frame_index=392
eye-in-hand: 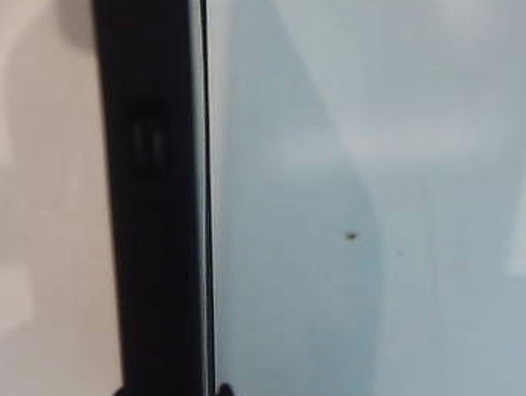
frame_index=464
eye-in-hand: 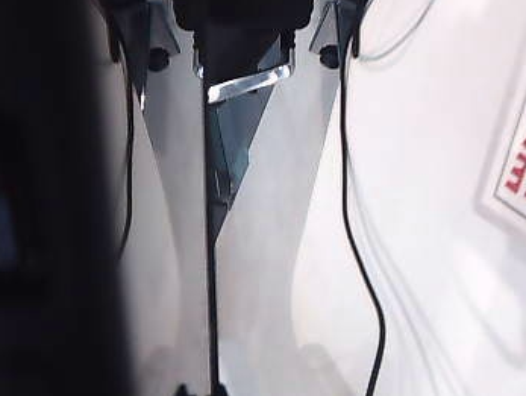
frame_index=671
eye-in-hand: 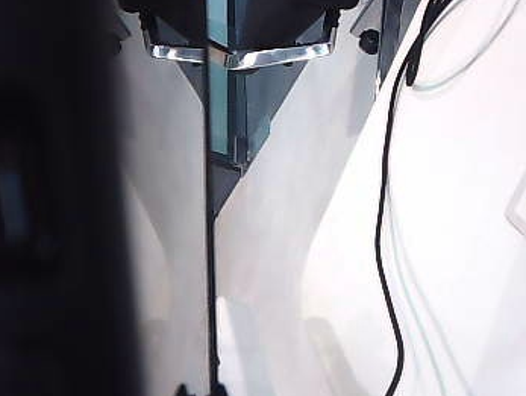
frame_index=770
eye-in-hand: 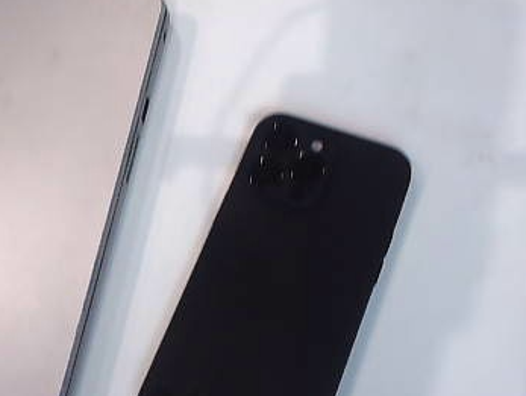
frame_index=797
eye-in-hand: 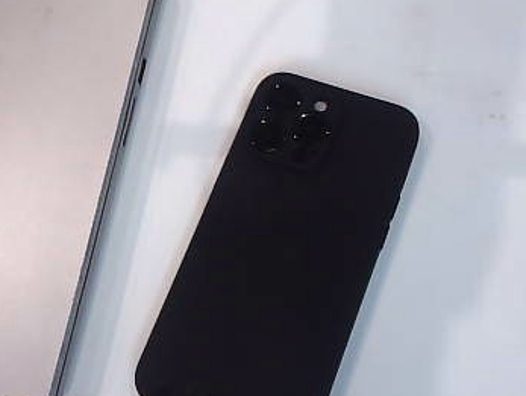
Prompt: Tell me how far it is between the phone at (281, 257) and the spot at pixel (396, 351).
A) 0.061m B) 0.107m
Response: A)

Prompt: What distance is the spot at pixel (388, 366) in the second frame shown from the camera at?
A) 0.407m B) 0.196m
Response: A)

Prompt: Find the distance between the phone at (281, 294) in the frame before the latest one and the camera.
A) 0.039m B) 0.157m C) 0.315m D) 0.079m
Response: C)

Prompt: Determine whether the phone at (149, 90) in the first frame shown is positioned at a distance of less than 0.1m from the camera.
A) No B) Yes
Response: B)

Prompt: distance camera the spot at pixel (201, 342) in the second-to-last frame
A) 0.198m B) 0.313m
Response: B)

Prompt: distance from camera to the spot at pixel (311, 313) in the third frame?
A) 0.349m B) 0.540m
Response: B)

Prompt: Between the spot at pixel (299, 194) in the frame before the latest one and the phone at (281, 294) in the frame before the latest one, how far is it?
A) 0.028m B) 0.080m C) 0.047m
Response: C)

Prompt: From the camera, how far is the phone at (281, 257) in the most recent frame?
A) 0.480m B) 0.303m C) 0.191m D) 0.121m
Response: B)

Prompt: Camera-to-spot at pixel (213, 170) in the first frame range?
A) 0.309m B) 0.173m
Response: B)

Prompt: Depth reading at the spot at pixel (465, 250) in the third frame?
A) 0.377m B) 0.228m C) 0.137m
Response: A)

